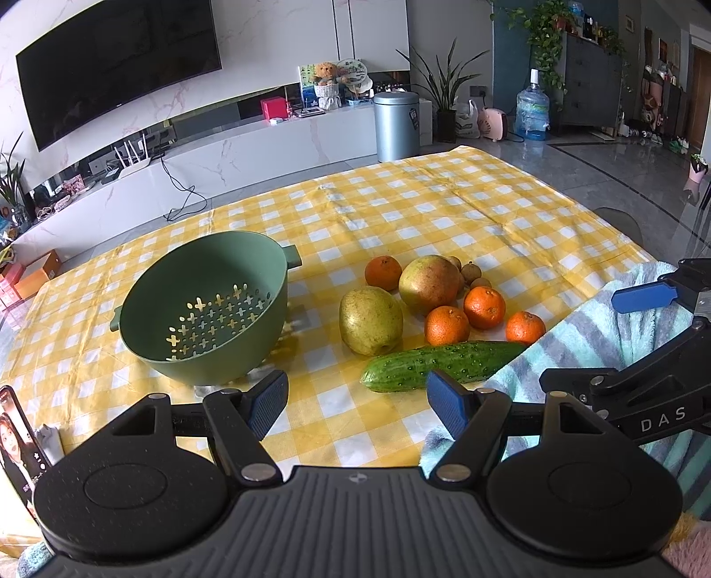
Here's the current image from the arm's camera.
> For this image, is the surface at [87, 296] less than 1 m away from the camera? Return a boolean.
True
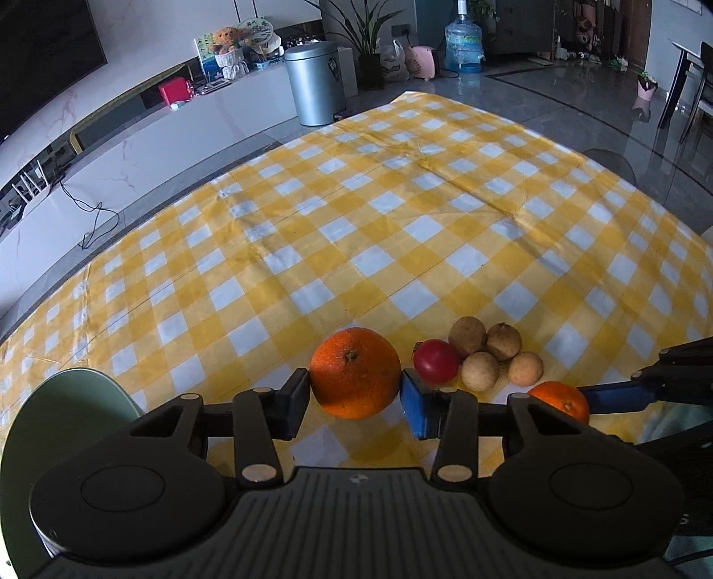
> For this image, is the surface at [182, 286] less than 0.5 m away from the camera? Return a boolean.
True
